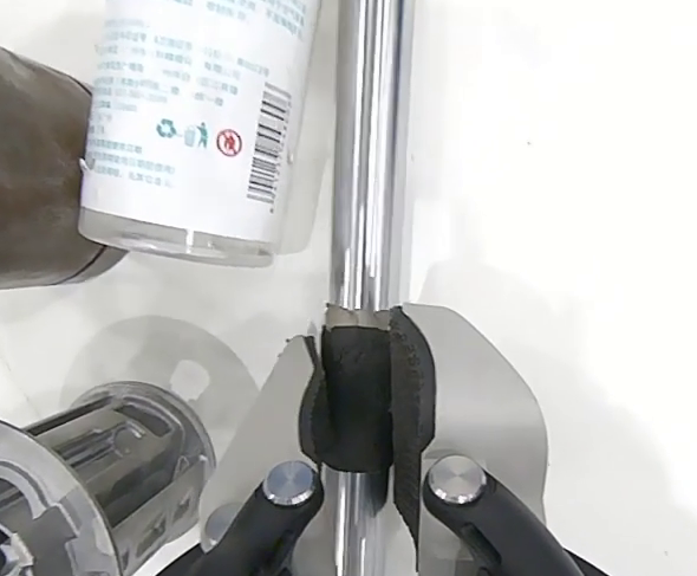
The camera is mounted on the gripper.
**In terms of distance from the camera, by what margin does the spot at <148, 386> exceed the spot at <252, 205>? Roughly is fine.**
4 cm.

**What's farther from the viewpoint: the spot at <89, 368> or the spot at <657, 65>?**
The spot at <89, 368>.

**what is distance of the spot at <19, 194> to the camera
Roughly is fine.**
11 cm.

**Find the distance between the spot at <24, 260> and the camera. Roughly is fine.**
12 cm.

**How far from the camera would you say the spot at <234, 20> is? Roughly is fine.**
11 cm.

**What's the distance between the spot at <252, 205> and the spot at <89, 368>? Roughly is fine.**
8 cm.

